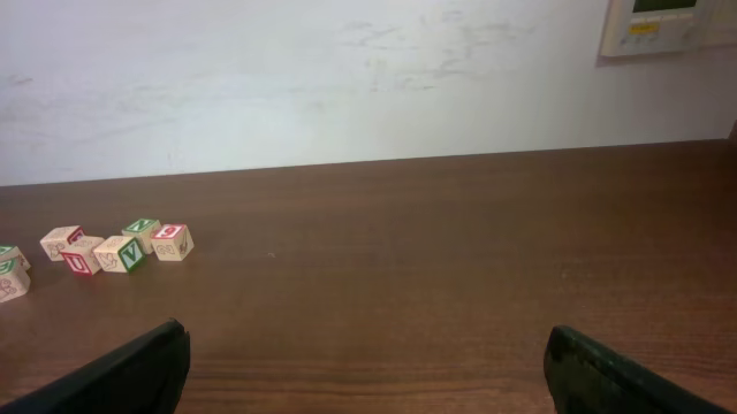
lateral offset of the block located at <173, 242> from the gripper fingers? Roughly is fine. Answer: Roughly 216 millimetres left for the block located at <173, 242>.
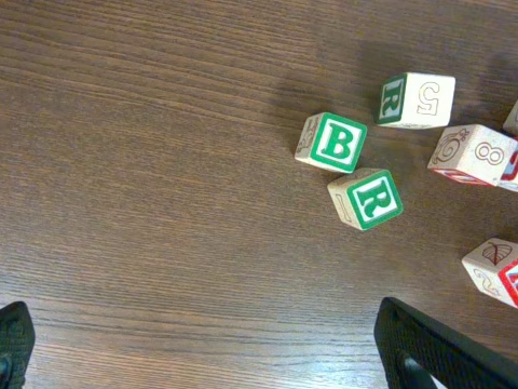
lateral offset of the block located at <504, 265> from the gripper fingers? Roughly is fine. Answer: Roughly 196 millimetres right for the block located at <504, 265>.
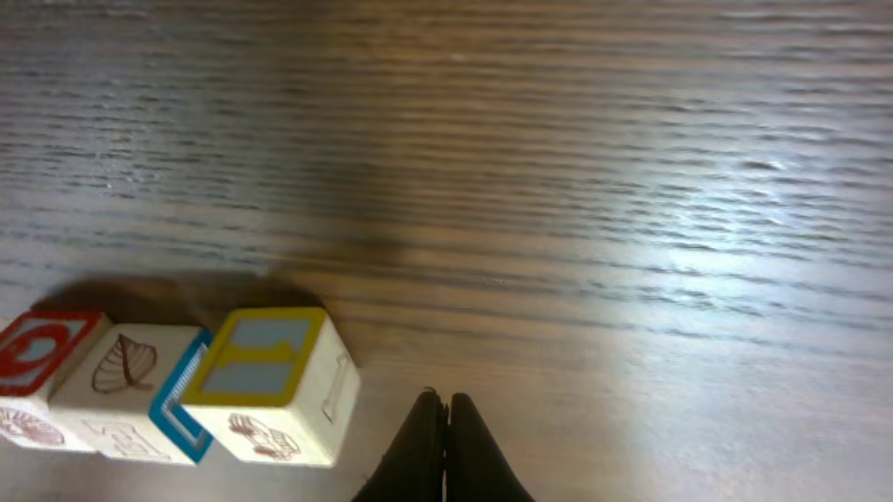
lateral offset of the block located at <274, 385> from the gripper fingers? Roughly is fine. Answer: Roughly 40 millimetres left for the block located at <274, 385>.
